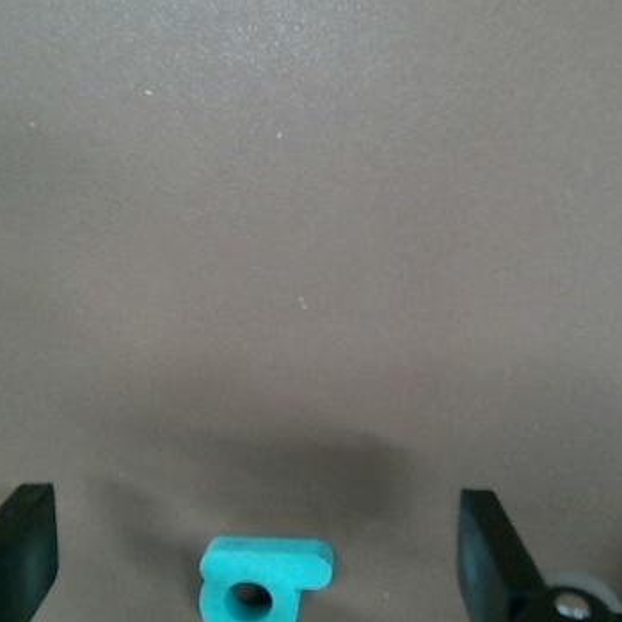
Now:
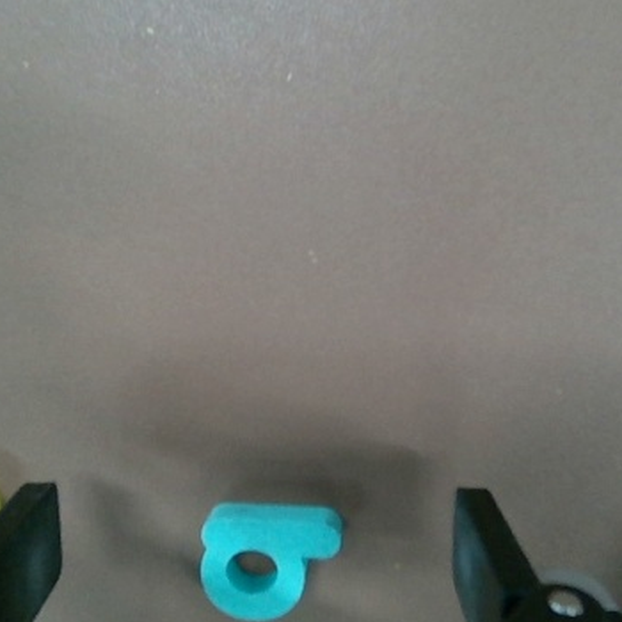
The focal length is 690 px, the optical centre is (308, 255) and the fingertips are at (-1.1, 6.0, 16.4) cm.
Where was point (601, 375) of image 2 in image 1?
[598, 387]
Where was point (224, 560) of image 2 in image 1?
[222, 591]
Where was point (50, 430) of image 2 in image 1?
[54, 447]
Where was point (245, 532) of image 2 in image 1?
[241, 565]
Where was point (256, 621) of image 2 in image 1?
out of view
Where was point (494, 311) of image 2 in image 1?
[491, 327]
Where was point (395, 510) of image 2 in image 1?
[394, 521]
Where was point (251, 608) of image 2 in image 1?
out of view
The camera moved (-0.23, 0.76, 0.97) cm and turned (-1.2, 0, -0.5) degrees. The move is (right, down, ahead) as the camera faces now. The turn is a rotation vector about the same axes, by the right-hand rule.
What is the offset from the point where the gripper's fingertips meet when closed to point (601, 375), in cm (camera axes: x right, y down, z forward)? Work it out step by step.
Match in image 1: (598, 387)
Lens distortion: small
Without the rotation = (598, 387) rotated by (1.2, 0, 0.5) degrees = (596, 375)
Disparity in x = 596 - 601 = -5 px, too small to triangulate
Depth ≈ 15.5 cm
Right of the camera = (x - centre x) × depth / focal length = (601 - 308) × 15.5 / 690 = 6.6 cm
Down from the camera = (y - centre y) × depth / focal length = (375 - 255) × 15.5 / 690 = 2.7 cm
From the fingertips = (right, down, depth) - fingertips = (6.6, 2.7, 15.5) - (-1.1, 6.0, 16.4) = (7.7, -3.3, -0.9) cm
Between the fingers? no
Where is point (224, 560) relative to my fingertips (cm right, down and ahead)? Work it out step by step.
Match in image 1: (222, 591)
Lens distortion: small
Without the rotation = (222, 591) rotated by (1.2, 0, 0.5) degrees = (220, 573)
Disparity in y = 573 - 560 = 13 px
Pixels from centre = 573 - 255 = 318 px
Depth = (focal length × move down - pixels from centre × move ahead) / disparity = (690 × 0.76 - 318 × 0.97) / 13 = (524.4 - 308.46) / 13 = 215.94 / 13 = 16.6 cm
Right of the camera = (x - centre x) × depth / focal length = (224 - 308) × 16.6 / 690 = -2.0 cm
Down from the camera = (y - centre y) × depth / focal length = (560 - 255) × 16.6 / 690 = 7.3 cm
From the fingertips = (right, down, depth) - fingertips = (-2.0, 7.3, 16.6) - (-1.1, 6.0, 16.4) = (-0.9, 1.3, 0.2) cm
Between the fingers? maybe
